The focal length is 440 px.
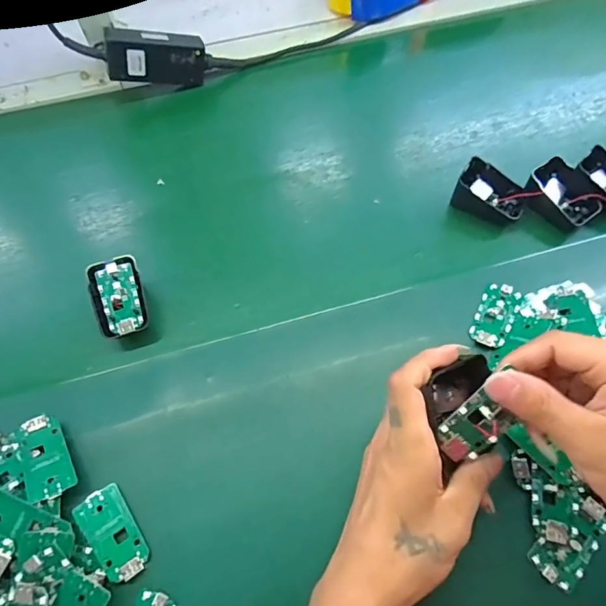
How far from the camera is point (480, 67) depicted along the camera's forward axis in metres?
0.74

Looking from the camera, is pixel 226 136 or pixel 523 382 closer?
pixel 523 382

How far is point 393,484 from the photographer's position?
0.24 m

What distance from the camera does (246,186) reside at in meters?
0.67

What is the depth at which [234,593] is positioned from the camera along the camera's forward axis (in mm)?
297

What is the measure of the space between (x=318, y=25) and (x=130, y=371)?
551mm

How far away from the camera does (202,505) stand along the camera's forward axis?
1.051 ft

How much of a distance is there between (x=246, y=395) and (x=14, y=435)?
17.8 centimetres

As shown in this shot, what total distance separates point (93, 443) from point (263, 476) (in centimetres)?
13.4

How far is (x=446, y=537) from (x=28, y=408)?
0.32 m

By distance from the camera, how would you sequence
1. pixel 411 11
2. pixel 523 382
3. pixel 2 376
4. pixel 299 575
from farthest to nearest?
pixel 411 11
pixel 2 376
pixel 299 575
pixel 523 382

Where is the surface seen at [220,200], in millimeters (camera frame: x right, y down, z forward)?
(-125, -156, 671)

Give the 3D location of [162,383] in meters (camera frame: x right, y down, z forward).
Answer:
(-0.115, 0.066, 0.364)

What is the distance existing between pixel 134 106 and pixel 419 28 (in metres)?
0.43

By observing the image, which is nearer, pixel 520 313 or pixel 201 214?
pixel 520 313

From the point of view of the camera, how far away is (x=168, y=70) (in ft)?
1.80

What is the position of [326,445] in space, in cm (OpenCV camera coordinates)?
(1.8, 10.9, 34.0)

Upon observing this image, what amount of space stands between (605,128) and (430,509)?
517 millimetres

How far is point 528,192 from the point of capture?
0.44m

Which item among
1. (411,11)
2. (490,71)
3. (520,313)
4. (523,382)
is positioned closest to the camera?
(523,382)

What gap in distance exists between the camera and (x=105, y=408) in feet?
1.16

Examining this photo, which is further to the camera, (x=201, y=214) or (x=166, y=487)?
(x=201, y=214)

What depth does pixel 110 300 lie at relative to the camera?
0.39 metres
